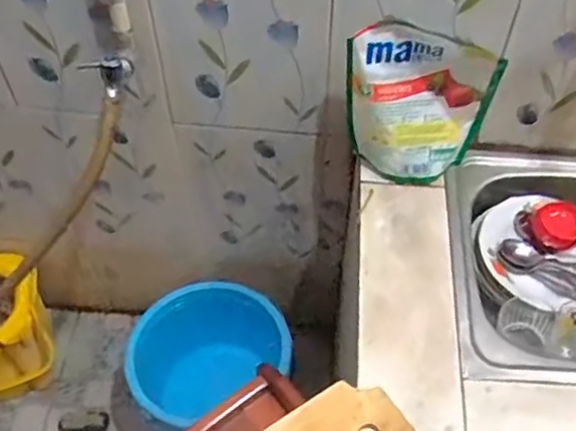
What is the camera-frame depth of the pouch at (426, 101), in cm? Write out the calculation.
Edges: (403, 20), (403, 183)
Physical span across the line of sight ≈ 22.8 cm
Span in pixels = 183 - 20 = 163 px
Focal length ≈ 650 px
Distance = focal length × physical span / span in pixels = 650 × 22.8 / 163 = 90.9 cm
